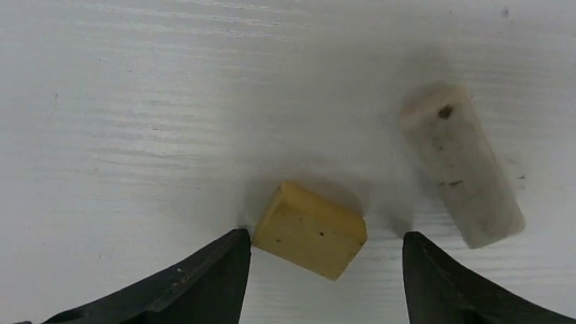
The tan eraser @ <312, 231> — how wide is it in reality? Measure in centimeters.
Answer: 3.3 centimeters.
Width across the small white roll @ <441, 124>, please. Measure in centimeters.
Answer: 2.0 centimeters.
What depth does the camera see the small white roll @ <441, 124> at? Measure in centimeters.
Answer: 12.6 centimeters.
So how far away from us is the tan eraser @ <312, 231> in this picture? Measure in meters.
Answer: 0.134 meters.
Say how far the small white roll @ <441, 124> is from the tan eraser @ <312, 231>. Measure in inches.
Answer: 2.0 inches.
